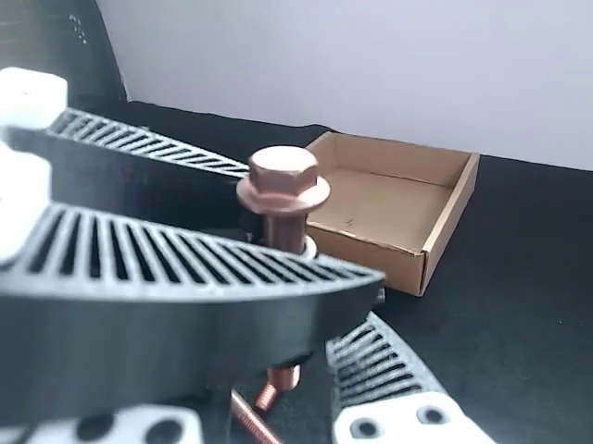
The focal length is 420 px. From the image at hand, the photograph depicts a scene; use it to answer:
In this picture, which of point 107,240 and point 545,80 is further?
point 545,80

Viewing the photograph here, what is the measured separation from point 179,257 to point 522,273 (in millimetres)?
287

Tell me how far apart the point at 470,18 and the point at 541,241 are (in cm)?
21.5

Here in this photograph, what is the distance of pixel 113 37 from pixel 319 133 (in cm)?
37.4

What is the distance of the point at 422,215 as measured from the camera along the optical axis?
359 millimetres

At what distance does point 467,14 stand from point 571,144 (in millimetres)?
157

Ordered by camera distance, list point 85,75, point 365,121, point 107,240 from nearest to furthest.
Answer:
point 107,240 → point 365,121 → point 85,75

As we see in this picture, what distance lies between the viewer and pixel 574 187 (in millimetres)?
382

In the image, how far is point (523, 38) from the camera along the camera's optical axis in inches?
14.70

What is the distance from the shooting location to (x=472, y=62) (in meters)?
0.405

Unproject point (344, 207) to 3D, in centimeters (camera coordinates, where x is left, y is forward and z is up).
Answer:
(-3.3, 37.8, 1.3)

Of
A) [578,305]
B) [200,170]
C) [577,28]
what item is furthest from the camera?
[577,28]

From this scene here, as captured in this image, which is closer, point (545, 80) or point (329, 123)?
point (545, 80)

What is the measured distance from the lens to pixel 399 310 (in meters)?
0.276

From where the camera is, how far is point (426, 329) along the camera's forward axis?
261 mm

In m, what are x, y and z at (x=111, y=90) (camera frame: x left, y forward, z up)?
(0.318, 0.681, 0.215)

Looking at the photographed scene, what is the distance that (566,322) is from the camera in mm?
258

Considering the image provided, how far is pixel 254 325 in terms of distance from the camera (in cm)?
6.6

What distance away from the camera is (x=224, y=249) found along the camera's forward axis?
0.255ft

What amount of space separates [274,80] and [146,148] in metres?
0.452

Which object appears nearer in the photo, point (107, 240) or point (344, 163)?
point (107, 240)

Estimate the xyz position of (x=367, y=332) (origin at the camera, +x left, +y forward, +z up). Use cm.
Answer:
(-1.5, 10.2, -2.7)

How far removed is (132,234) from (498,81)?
0.417m
